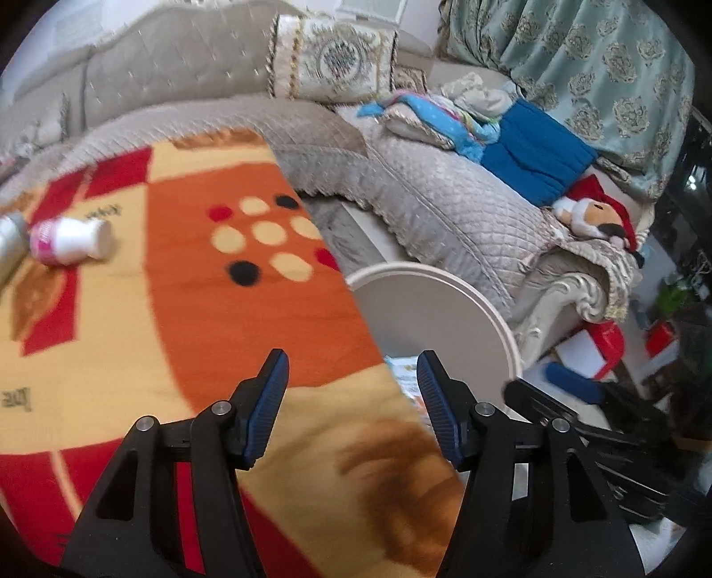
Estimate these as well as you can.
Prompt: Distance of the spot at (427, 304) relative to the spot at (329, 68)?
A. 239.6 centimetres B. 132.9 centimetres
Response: B. 132.9 centimetres

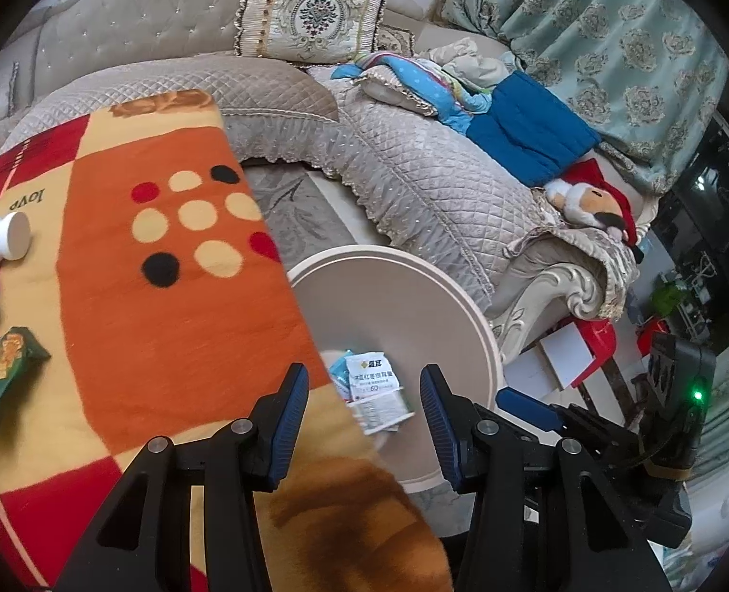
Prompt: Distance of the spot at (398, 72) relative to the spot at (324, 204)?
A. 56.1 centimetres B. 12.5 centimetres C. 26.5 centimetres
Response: A. 56.1 centimetres

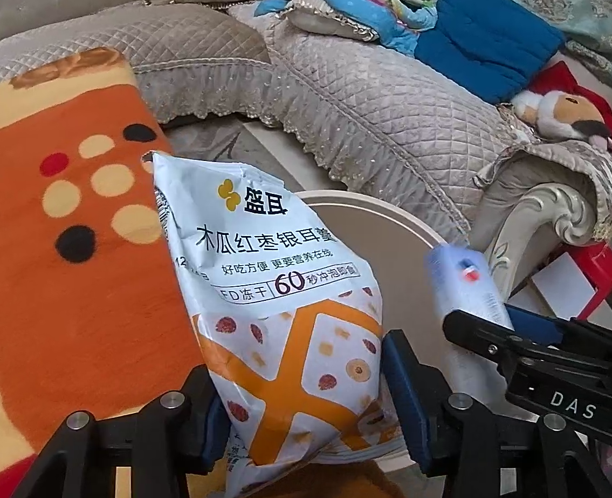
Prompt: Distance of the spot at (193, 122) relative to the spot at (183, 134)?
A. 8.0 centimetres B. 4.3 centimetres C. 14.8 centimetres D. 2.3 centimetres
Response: A. 8.0 centimetres

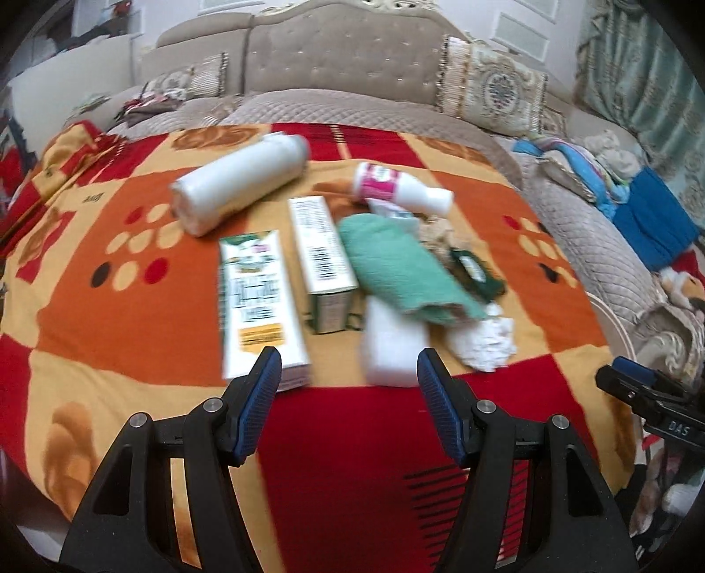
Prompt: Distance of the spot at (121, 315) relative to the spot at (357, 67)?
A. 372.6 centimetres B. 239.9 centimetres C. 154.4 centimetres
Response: C. 154.4 centimetres

